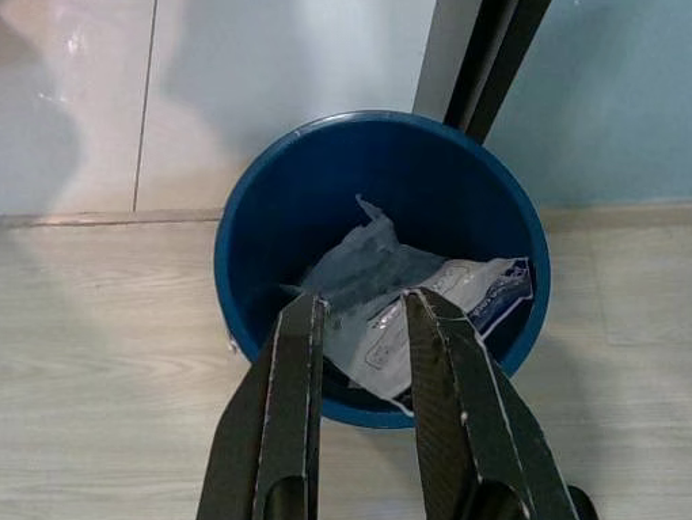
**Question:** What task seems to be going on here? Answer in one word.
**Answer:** Disposal

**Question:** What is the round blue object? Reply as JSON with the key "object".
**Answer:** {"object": "trash bin"}

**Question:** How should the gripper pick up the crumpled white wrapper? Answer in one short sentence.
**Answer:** Pinch a raised fold of it between the fingertips and lift it straight up, clear of the rim.

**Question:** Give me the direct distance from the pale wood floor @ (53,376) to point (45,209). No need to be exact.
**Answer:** About 10 inches.

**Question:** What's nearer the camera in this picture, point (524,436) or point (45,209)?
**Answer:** Point (524,436).

